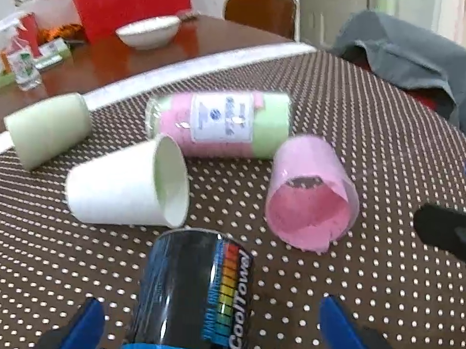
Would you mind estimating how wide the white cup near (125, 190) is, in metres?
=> Approximately 0.060 metres.
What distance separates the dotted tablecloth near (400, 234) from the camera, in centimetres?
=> About 21.6 centimetres from the camera.
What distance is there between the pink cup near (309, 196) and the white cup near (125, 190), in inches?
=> It comes to 5.9 inches.
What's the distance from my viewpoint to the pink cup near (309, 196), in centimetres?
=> Roughly 24.1 centimetres from the viewpoint.
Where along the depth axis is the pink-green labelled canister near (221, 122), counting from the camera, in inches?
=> It's roughly 10.0 inches from the lens.
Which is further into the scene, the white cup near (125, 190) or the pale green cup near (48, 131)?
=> The pale green cup is farther.
